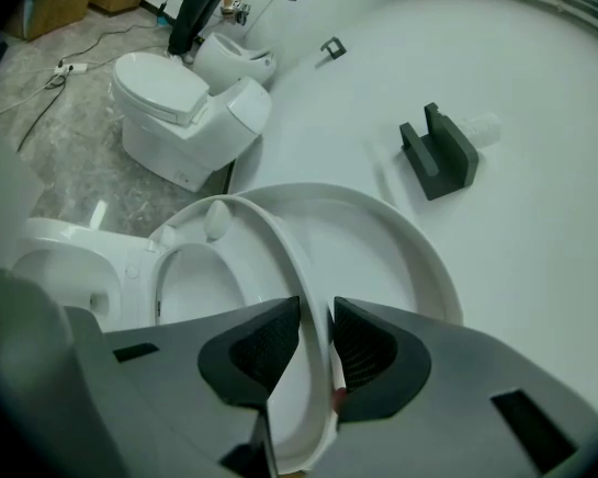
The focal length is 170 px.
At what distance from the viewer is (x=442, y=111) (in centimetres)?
25.8

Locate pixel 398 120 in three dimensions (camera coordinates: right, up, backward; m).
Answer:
(0.278, 0.333, -0.345)

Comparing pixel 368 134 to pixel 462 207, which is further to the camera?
pixel 368 134

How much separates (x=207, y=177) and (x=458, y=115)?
1.09m

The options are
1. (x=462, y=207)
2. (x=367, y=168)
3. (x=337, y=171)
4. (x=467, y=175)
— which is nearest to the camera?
(x=467, y=175)

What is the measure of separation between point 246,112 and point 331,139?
0.34 m

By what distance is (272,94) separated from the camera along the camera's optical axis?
1.12m

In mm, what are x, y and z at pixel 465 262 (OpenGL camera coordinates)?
(286, -51, -207)

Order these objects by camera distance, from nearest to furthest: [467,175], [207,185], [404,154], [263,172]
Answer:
[467,175] → [404,154] → [263,172] → [207,185]

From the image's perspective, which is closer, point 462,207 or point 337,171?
point 462,207

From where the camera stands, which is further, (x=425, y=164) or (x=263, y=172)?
(x=263, y=172)

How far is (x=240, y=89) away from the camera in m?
0.51

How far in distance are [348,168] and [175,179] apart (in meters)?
0.90

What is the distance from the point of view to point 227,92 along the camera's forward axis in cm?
59.1

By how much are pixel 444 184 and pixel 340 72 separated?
827 millimetres

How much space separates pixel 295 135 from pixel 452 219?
0.68 m

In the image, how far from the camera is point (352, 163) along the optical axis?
422mm

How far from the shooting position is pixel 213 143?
566mm

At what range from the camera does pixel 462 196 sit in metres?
0.22

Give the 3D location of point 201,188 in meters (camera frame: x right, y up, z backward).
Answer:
(-0.586, 0.288, -0.895)

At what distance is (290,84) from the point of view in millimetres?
951

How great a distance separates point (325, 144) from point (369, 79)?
0.36 metres

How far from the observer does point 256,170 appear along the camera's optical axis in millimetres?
813
